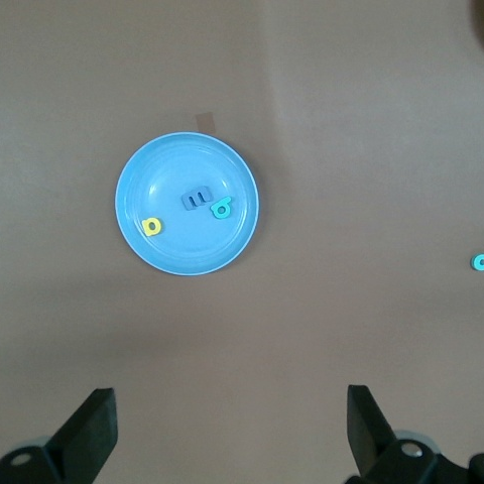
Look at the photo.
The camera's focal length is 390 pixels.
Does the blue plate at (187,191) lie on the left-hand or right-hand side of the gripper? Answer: left
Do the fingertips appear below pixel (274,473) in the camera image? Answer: no
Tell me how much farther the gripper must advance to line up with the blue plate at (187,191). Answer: roughly 0.405 m
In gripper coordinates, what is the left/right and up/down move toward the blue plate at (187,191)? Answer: left 0.092 m and up 0.106 m
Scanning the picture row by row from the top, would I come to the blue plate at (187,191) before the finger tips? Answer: yes
